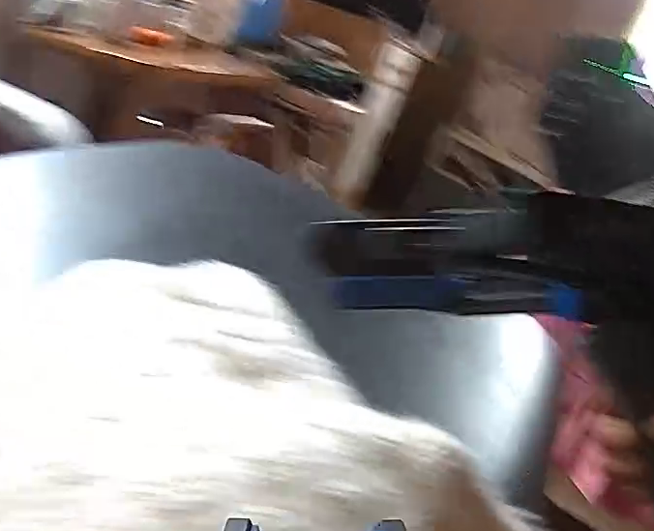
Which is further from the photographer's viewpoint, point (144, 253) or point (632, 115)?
point (144, 253)

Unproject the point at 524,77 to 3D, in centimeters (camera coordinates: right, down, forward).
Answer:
(94.8, -94.2, 270.0)

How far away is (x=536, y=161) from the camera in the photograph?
273.6 centimetres

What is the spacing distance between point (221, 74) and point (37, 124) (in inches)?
25.44

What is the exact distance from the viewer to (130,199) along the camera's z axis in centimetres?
55.1

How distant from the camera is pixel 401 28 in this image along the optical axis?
7.928ft

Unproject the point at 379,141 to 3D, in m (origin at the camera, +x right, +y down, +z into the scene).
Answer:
(0.245, -0.586, 2.756)

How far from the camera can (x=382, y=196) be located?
296.5 cm

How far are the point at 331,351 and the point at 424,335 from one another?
4.50 inches

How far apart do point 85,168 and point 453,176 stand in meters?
2.394

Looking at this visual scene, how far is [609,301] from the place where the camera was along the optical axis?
0.638 feet

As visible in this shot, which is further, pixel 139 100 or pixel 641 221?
pixel 139 100

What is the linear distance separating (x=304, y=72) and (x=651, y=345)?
5.734 feet

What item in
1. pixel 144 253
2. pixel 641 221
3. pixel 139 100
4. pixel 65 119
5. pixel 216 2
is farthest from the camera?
pixel 216 2

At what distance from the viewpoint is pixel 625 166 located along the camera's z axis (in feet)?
0.722

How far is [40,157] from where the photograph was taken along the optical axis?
1.887 feet

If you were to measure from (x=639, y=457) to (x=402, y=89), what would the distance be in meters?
2.719

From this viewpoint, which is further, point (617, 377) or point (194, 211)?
point (194, 211)

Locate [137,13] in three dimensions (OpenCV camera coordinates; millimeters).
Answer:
(-441, -624, 1296)

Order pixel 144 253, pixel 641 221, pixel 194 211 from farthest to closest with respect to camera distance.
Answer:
1. pixel 194 211
2. pixel 144 253
3. pixel 641 221

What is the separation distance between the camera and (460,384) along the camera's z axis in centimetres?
46.1

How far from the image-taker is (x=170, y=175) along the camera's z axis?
650 mm

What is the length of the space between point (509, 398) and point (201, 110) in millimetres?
1187
